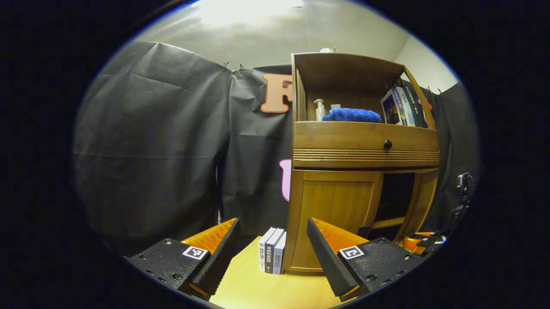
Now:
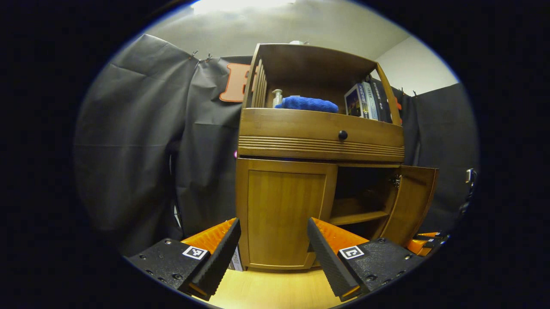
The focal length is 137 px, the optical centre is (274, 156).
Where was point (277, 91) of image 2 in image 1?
[319, 101]
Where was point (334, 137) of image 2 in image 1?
[380, 146]
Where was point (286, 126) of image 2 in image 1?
[337, 138]
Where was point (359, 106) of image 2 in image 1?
[397, 112]
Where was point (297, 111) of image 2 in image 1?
[345, 123]
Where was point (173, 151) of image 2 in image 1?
[220, 162]
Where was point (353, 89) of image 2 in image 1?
[388, 94]
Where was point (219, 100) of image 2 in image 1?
[261, 111]
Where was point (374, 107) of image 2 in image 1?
[411, 112]
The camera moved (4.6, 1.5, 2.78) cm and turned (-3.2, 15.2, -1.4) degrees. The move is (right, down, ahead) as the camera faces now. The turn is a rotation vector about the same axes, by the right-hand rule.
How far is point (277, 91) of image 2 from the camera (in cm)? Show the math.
Match in image 1: (319, 101)
Lens distortion: too large to triangulate
Estimated depth ≈ 56.3 cm
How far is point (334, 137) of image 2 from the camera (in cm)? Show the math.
Match in image 1: (380, 146)
Lens distortion: too large to triangulate
Estimated depth ≈ 33.6 cm
